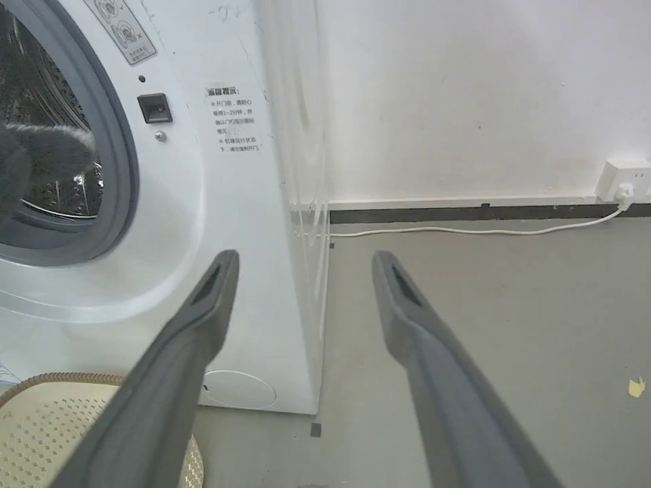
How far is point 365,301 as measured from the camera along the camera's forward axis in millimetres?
721

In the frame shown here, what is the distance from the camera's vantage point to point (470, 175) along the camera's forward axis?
81.5 cm

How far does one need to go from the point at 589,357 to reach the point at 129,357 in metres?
0.758

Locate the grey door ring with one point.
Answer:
[115,148]

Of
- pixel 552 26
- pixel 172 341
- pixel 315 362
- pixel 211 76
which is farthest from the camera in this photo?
pixel 552 26

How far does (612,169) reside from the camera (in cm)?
80.0

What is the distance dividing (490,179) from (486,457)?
2.815 feet

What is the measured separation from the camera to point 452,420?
0.211 feet

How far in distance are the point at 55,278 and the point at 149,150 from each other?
0.806 feet

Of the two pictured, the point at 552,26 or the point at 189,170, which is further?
the point at 552,26

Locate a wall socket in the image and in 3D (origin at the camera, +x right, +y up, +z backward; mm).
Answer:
(627, 175), at (693, 157, -808)

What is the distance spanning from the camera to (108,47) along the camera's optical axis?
0.247 meters

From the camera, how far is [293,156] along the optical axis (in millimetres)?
315

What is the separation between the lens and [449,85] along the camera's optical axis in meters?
0.714

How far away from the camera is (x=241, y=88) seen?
240mm

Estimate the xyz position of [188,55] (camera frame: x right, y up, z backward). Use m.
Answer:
(-0.093, 0.129, -0.229)

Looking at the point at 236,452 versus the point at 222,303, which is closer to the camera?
the point at 222,303

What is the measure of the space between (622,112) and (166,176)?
0.893 m

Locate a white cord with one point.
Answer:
[516, 232]

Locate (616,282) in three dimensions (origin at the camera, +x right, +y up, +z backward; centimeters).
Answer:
(60.6, -8.2, -72.0)
